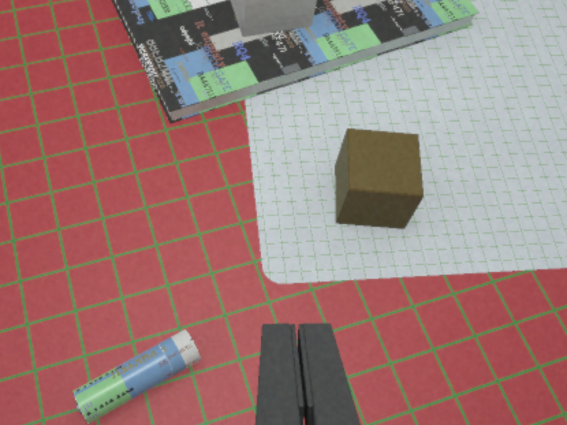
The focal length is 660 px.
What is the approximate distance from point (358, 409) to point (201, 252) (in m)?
0.12

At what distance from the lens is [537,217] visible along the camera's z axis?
43.0 cm

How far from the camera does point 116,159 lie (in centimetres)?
41.6

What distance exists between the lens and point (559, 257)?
0.42 metres

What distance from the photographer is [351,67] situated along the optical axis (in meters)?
0.47

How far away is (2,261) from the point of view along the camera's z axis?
37.6 centimetres

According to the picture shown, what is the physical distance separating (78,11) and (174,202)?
17.6 centimetres

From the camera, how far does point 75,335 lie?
361 mm

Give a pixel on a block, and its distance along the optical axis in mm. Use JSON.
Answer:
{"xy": [377, 178], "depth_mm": 379}

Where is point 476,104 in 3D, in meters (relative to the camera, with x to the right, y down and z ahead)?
(0.134, -0.076, 0.468)

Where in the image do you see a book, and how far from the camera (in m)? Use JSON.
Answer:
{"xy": [350, 18], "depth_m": 0.476}

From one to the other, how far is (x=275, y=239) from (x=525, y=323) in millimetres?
152

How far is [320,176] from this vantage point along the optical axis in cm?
42.6

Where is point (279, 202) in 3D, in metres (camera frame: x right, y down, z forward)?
(-0.003, -0.006, 0.414)

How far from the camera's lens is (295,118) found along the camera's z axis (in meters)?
0.45

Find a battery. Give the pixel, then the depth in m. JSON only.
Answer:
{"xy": [135, 376], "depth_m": 0.337}
